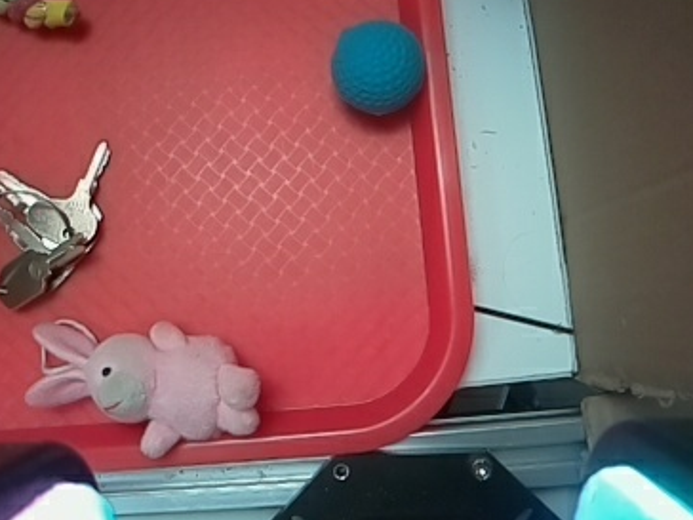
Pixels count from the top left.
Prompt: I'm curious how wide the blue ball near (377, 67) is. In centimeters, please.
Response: 4.1 centimeters

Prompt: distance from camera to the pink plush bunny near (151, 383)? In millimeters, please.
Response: 263 millimeters

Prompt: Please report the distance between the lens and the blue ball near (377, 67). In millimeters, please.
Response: 269 millimeters

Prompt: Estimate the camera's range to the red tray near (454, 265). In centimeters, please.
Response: 27.9 centimeters

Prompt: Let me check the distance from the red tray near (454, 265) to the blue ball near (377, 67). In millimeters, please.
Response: 93 millimeters

